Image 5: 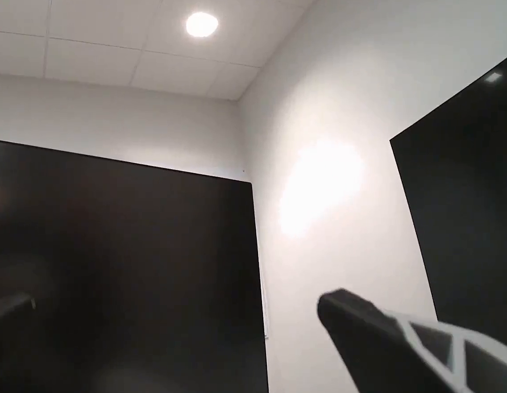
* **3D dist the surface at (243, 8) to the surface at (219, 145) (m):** 1.06
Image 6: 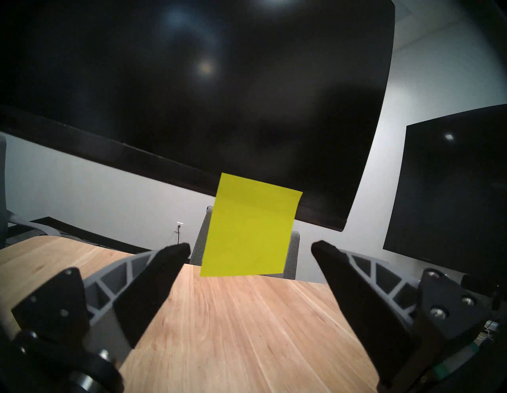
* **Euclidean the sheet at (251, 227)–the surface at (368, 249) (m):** 1.72
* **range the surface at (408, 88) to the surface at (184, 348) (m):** 2.30
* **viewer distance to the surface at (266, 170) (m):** 0.15
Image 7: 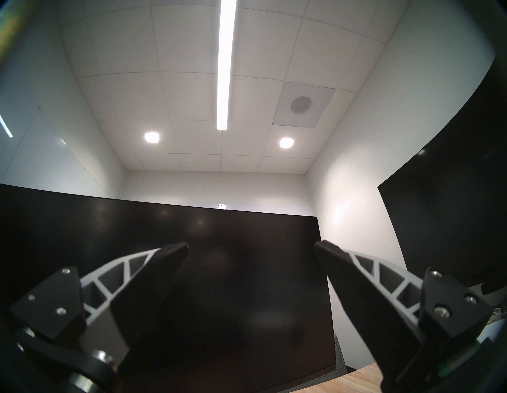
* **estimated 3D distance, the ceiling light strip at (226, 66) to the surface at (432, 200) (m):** 1.90
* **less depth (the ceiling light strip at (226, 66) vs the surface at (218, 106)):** ceiling light strip at (226, 66)
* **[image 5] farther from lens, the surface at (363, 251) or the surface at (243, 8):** surface at (243, 8)
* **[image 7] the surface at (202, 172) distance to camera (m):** 3.18
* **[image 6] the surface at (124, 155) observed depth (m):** 0.10
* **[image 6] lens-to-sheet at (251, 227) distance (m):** 0.15
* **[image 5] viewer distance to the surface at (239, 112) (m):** 3.46
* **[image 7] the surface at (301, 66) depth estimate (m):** 1.74
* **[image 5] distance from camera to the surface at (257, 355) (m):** 0.44
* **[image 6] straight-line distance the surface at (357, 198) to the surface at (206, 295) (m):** 1.77
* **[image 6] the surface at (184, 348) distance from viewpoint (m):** 0.25
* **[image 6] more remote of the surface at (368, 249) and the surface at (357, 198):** surface at (357, 198)
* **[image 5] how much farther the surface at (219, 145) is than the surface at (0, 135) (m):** 0.75
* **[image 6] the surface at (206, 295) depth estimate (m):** 0.42
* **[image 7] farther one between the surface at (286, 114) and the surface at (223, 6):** surface at (286, 114)
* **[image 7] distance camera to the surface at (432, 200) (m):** 1.10
